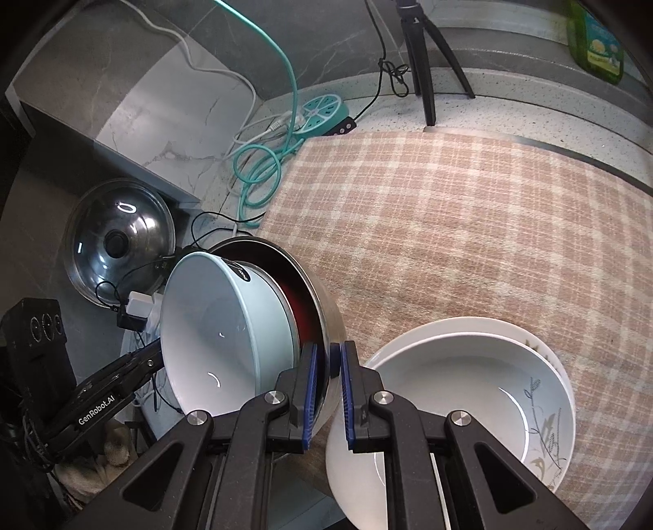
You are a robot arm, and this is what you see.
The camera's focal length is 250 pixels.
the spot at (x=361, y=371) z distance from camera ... 96 millimetres
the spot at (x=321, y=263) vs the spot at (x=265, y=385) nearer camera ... The spot at (x=265, y=385)
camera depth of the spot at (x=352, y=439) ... 65 millimetres
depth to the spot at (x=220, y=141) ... 440 millimetres
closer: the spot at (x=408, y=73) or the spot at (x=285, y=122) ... The spot at (x=408, y=73)
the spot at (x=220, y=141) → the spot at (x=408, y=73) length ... 393 millimetres
